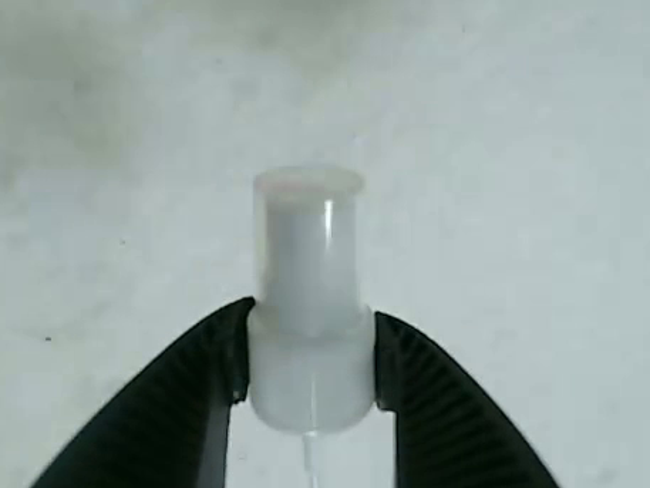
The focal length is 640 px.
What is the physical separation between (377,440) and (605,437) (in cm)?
8.3

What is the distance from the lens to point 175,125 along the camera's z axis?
0.18 metres

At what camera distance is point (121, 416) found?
0.10m

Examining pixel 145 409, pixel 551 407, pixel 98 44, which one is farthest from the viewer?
pixel 551 407

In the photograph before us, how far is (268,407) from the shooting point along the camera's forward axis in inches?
5.14

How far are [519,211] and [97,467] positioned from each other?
0.486 feet

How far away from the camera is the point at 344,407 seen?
0.13 meters

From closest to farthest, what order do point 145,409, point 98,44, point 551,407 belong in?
point 145,409, point 98,44, point 551,407

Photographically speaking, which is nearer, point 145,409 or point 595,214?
point 145,409

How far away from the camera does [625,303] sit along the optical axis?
0.21m

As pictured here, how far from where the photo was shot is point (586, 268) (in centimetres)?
20.6

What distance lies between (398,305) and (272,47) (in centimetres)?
9.0

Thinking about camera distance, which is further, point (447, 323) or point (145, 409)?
point (447, 323)

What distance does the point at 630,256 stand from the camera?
0.20 metres

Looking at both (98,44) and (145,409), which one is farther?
(98,44)

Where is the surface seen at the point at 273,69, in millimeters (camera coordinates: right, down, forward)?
(-14, -48, 178)

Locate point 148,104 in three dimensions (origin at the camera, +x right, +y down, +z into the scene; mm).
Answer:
(-49, -39, 182)

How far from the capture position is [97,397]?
218 millimetres

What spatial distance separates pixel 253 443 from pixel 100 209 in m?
0.10

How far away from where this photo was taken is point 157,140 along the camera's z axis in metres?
0.19

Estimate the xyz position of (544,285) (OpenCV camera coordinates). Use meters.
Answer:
(0.072, 0.013, 0.208)

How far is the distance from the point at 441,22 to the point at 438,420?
0.12 metres

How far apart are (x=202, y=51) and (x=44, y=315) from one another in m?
0.10
